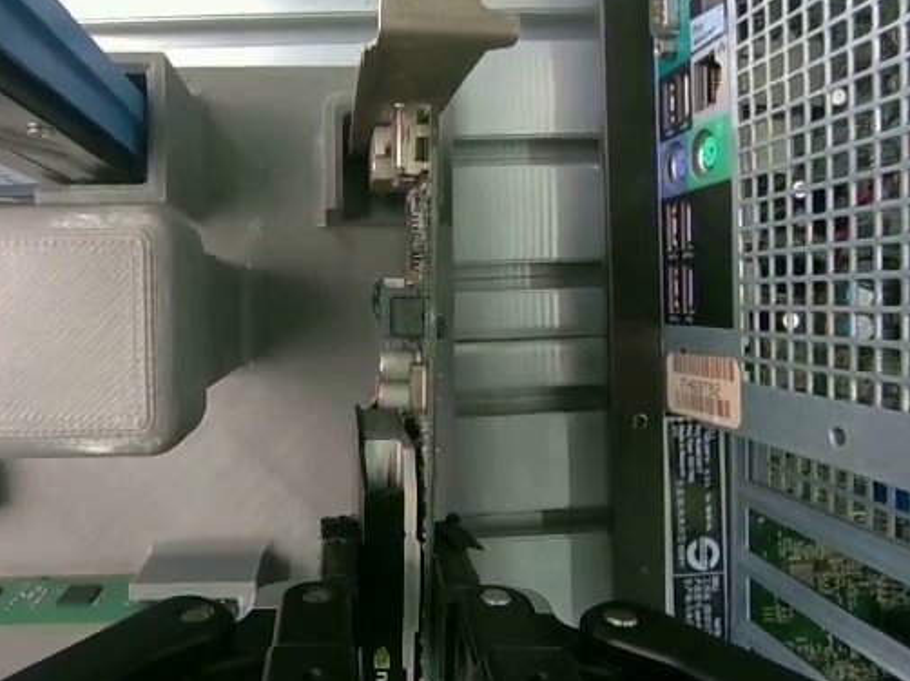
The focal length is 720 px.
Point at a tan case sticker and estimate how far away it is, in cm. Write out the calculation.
Location: (706, 384)
Edges: (704, 355), (704, 421)
Size in the image = 421 - 355 = 66 px
True size ~ 1.7 cm
Distance from the camera = focal length * true size / size in the image = 720 * 1.7 / 66 = 18.5 cm
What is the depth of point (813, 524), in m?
0.176
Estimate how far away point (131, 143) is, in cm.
17.3
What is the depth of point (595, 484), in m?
0.231
